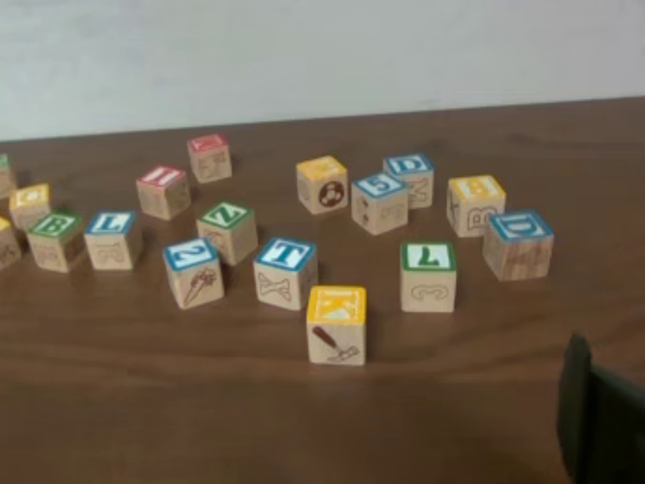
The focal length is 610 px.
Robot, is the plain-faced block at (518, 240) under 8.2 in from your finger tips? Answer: nope
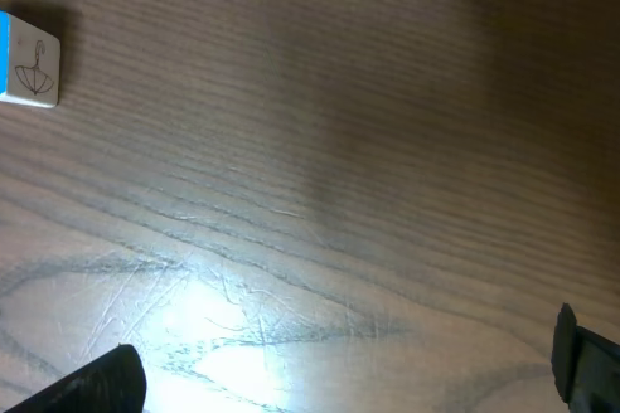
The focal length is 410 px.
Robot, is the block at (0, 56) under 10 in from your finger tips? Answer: yep
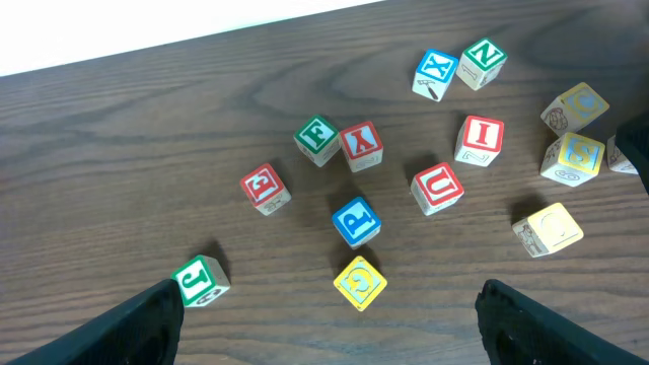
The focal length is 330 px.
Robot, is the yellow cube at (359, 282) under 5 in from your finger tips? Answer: nope
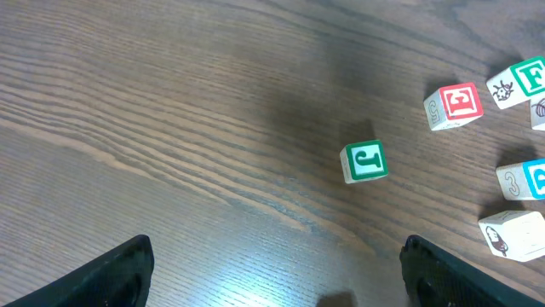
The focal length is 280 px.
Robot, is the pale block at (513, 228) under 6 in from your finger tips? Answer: nope
